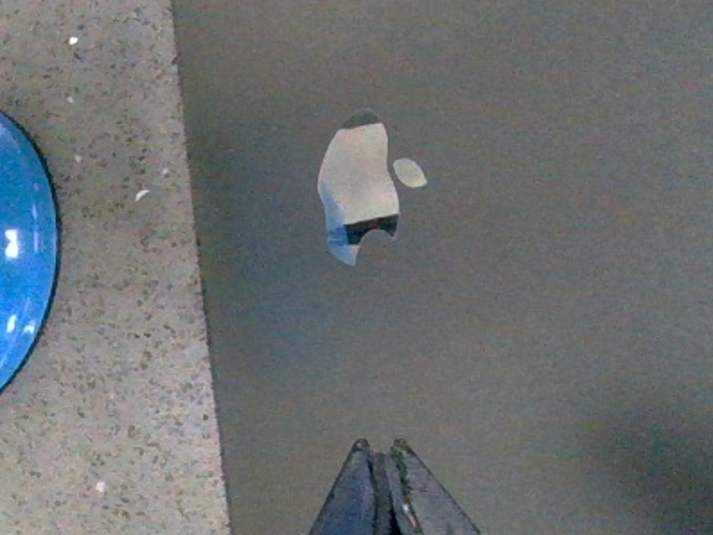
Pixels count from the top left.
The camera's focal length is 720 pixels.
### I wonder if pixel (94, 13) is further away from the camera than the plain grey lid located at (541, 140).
Yes.

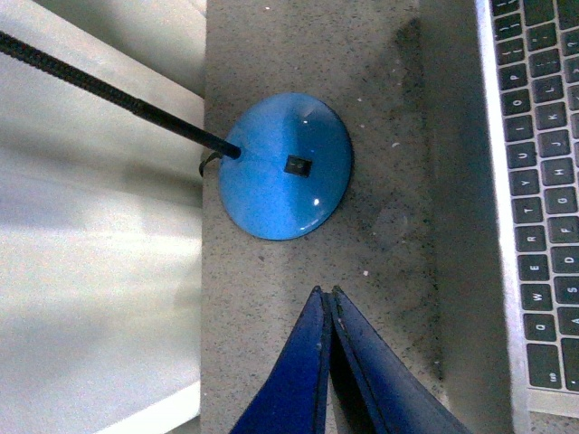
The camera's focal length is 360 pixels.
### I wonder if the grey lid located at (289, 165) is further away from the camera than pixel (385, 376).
Yes.

